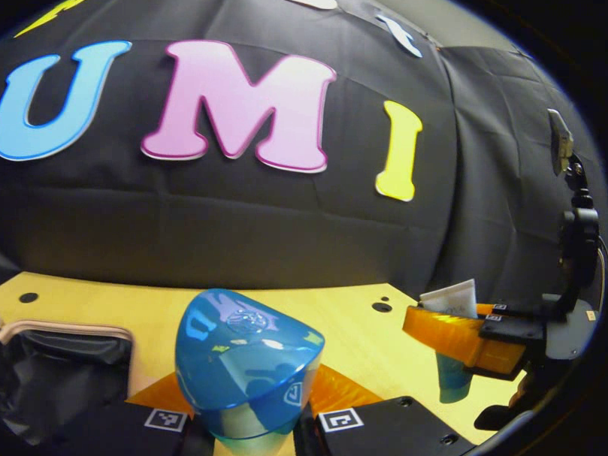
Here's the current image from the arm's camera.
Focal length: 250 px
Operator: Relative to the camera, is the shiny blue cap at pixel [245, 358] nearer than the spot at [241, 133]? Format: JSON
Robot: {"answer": true}
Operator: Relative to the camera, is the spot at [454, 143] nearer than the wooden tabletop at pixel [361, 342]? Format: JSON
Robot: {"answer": false}
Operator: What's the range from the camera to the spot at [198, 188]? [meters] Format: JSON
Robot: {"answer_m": 0.420}
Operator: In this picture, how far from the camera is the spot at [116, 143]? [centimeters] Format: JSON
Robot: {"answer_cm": 31.9}
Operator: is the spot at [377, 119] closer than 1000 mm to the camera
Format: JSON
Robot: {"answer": true}
